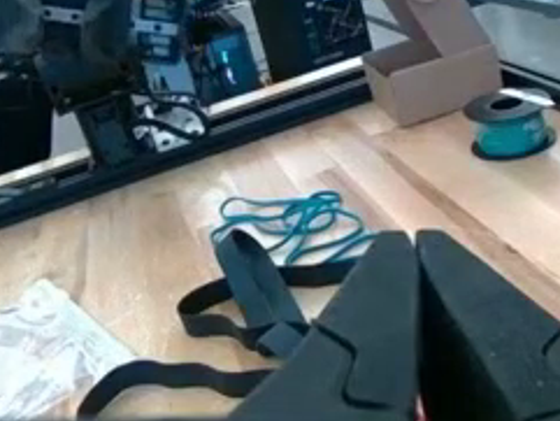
Prompt: Give the 3D distance separating point (1, 361) and point (89, 310). Measure in centimetres.
Response: 6.3 cm

Prompt: Does the gap between the lens and point (331, 43) exceed 100 cm? Answer yes or no.
Response: yes

Prompt: please estimate depth for point (89, 310)
Measure in centimetres.
Response: 54.7 cm

Prompt: Which is the more faraway one, point (270, 398) or point (368, 80)?
Response: point (368, 80)

Prompt: How far would I have to move to get from point (270, 398) to point (328, 338) in a straight line (centimetres)?
Response: 1.1 cm

Prompt: Distance of point (1, 361) from the lens (centimetres)?
Response: 51.6 cm

Prompt: What's the camera's distance to point (328, 338) (centimetres)?
Response: 7.3 cm

